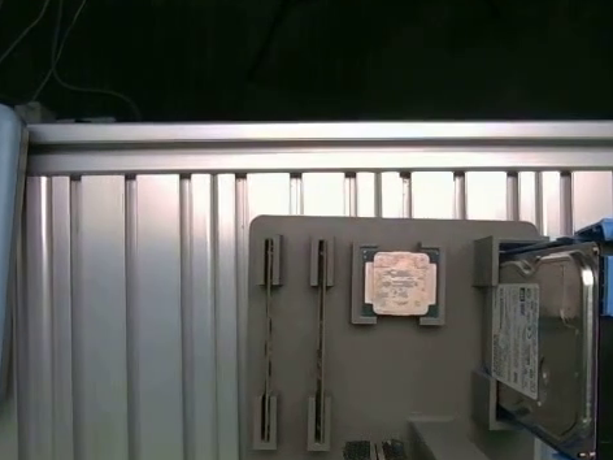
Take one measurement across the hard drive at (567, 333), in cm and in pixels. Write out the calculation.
Actual size ≈ 10.4 cm
Edges: (561, 453), (572, 239)
Size in the image = √((572 − 561)² + (453 − 239)²) = 214 px
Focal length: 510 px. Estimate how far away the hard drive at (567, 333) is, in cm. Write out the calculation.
Depth = focal length × actual size / size in the image = 510 × 10.4 / 214 = 24.8 cm
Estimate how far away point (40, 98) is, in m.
1.196
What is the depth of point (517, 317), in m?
0.300
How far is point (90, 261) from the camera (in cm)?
36.7
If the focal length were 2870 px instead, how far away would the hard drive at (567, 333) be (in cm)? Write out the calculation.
Depth = focal length × actual size / size in the image = 2870 × 10.4 / 214 = 139.5 cm
